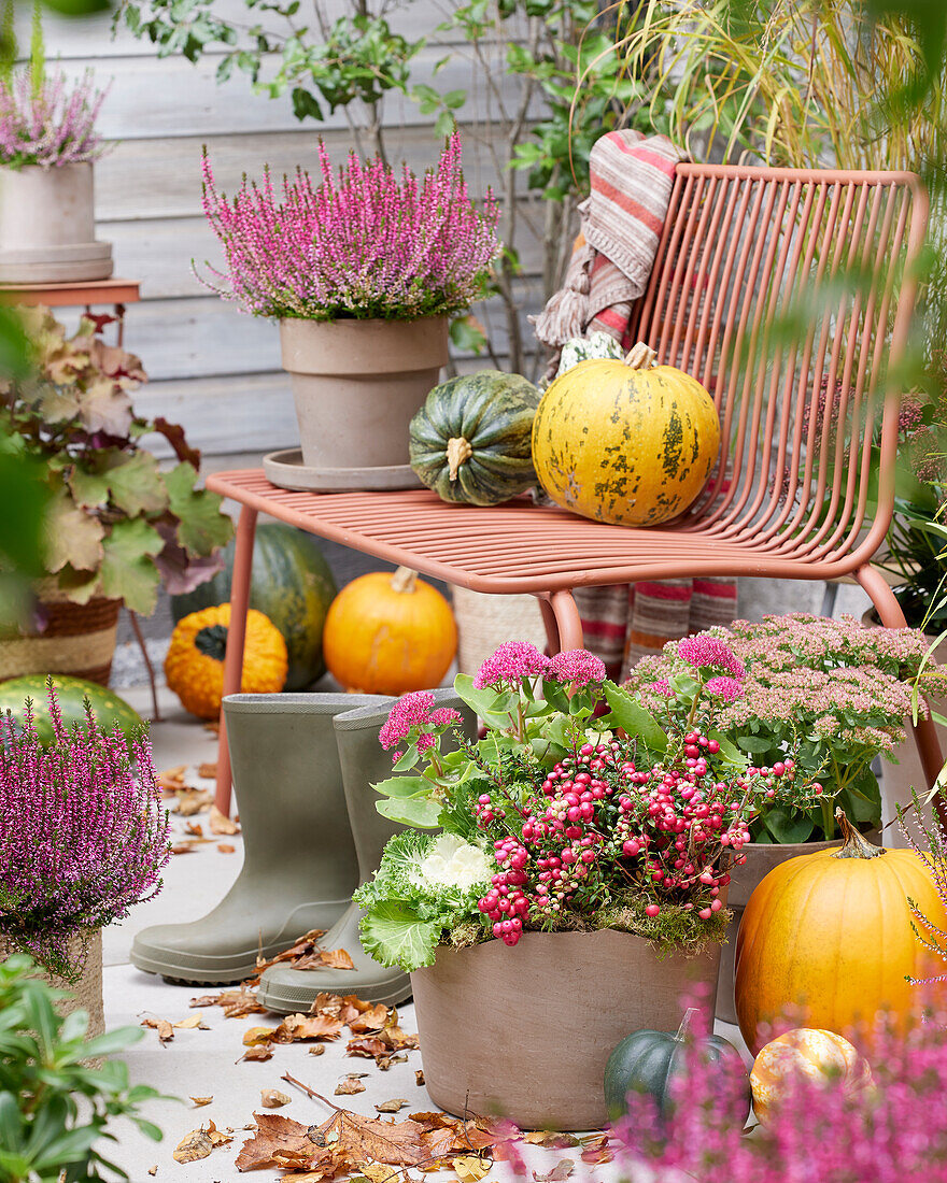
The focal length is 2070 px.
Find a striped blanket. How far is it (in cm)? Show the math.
Position in the image: (610, 311)
Endpoints: (610, 137), (648, 652)
Size in the image = sqrt((648 - 610)^2 + (652 - 137)^2) = 516 px
Real size: about 65.7 cm
Distance = focal length * real size / size in the image = 2070 * 65.7 / 516 = 263.6 cm
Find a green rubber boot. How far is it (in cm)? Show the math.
Position in the image: (368, 850)
Endpoints: (305, 1010), (394, 700)
Size in the image = sqrt((394 - 305)^2 + (1010 - 700)^2) = 323 px
Real size: about 33.9 cm
Distance = focal length * real size / size in the image = 2070 * 33.9 / 323 = 217.3 cm
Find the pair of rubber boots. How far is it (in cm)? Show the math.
Position in the image: (295, 851)
Endpoints: (259, 1000), (342, 695)
Size in the image = sqrt((342 - 259)^2 + (1000 - 695)^2) = 316 px
Real size: about 35.0 cm
Distance = focal length * real size / size in the image = 2070 * 35.0 / 316 = 229.3 cm
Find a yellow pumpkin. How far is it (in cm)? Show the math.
Position in the image: (625, 439)
Endpoints: (533, 446), (718, 435)
Size in the image = sqrt((718 - 533)^2 + (446 - 435)^2) = 185 px
Real size: about 20.5 cm
Distance = focal length * real size / size in the image = 2070 * 20.5 / 185 = 229.4 cm
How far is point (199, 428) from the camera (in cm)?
369.6
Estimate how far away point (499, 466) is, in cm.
242.4
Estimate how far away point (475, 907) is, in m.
1.906
